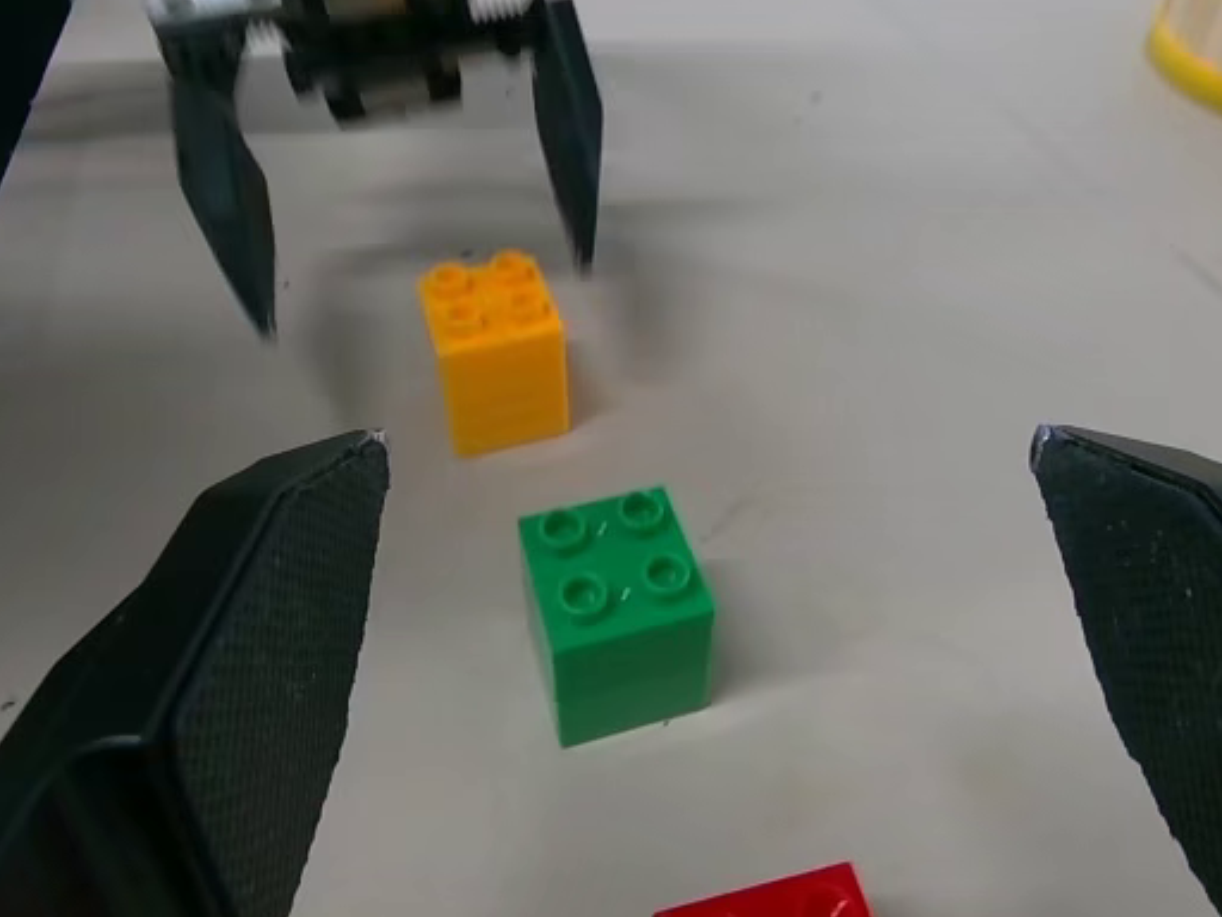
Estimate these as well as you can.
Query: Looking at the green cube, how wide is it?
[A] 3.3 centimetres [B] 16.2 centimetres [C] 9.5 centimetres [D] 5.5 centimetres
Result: [A]
